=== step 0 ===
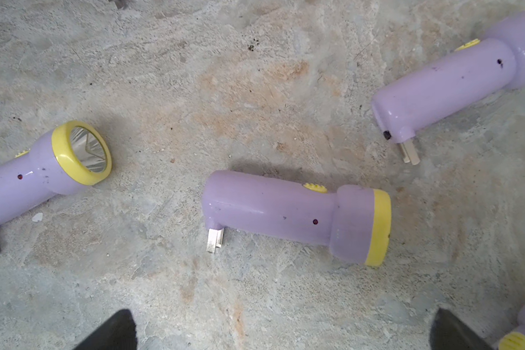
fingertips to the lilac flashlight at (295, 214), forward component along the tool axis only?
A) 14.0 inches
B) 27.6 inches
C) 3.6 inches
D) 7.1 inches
C)
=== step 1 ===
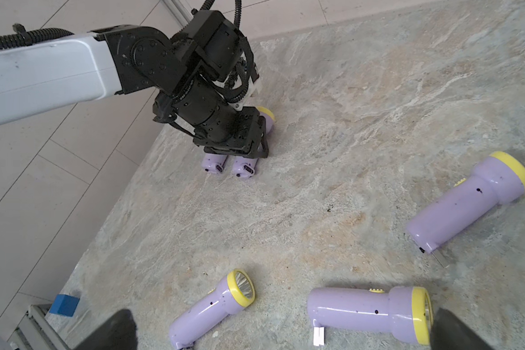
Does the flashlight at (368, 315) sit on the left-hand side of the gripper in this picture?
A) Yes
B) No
B)
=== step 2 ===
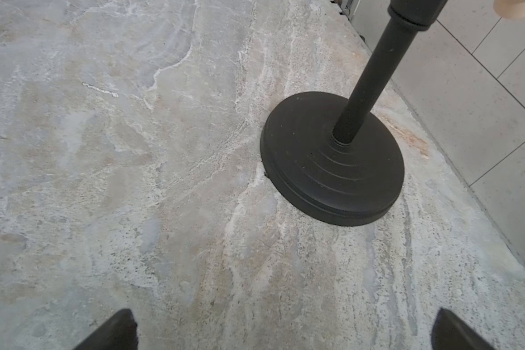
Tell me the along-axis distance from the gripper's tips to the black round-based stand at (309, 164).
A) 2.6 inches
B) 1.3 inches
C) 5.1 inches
C)
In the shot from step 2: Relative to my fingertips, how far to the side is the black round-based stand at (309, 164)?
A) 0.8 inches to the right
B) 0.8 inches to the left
A)
